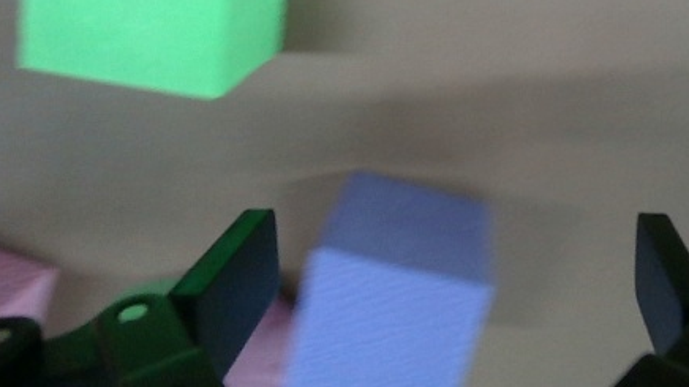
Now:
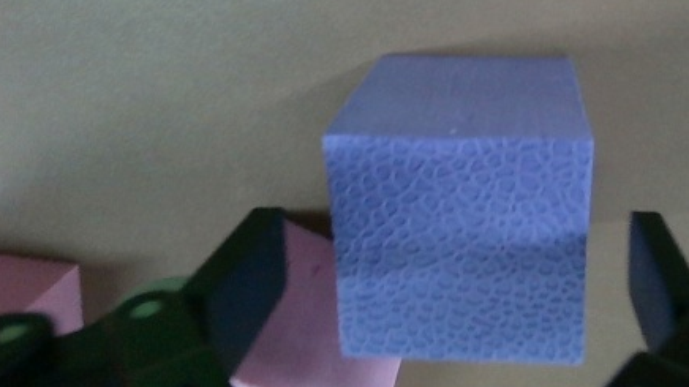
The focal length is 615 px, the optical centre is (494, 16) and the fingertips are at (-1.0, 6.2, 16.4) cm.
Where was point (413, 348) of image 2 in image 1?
out of view
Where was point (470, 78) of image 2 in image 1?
[415, 210]
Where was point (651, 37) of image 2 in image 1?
[542, 199]
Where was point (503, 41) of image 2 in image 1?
[440, 177]
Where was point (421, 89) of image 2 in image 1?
[382, 215]
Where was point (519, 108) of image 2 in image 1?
[445, 250]
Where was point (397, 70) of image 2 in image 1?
[366, 189]
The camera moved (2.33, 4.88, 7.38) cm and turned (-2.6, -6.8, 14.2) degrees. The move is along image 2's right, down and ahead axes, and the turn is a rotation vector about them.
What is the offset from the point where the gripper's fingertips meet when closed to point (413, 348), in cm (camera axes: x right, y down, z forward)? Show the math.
Match in image 1: out of view, so can't triangulate
Depth by eye: about 14.6 cm
Right of the camera = (x - centre x) * depth / focal length = (413 - 494) * 14.6 / 615 = -1.9 cm
Down from the camera = (y - centre y) * depth / focal length = (348 - 16) * 14.6 / 615 = 7.9 cm
From the fingertips = (right, down, depth) - fingertips = (-1.9, 7.9, 14.6) - (-1.0, 6.2, 16.4) = (-0.9, 1.7, -1.8) cm
If I closed now, would that point be between the fingertips? maybe
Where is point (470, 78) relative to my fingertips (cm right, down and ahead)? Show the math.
Match in image 1: (415, 210)
Lens distortion: small
Corrected for the turn = (415, 210) rotated by (2.6, 6.8, -14.2) degrees = (534, 184)
Shift in y = 184 - 78 = 106 px
Pixels from centre = 184 - 16 = 168 px
Depth = (focal length * move down - pixels from centre * move ahead) / shift = (615 * 4.88 - 168 * 7.38) / 106 = (3001.2 - 1239.84) / 106 = 1761.36 / 106 = 16.6 cm
Right of the camera = (x - centre x) * depth / focal length = (470 - 494) * 16.6 / 615 = -0.6 cm
Down from the camera = (y - centre y) * depth / focal length = (78 - 16) * 16.6 / 615 = 1.7 cm
From the fingertips = (right, down, depth) - fingertips = (-0.6, 1.7, 16.6) - (-1.0, 6.2, 16.4) = (0.4, -4.5, 0.2) cm
If I closed now, would that point be between the fingertips? no
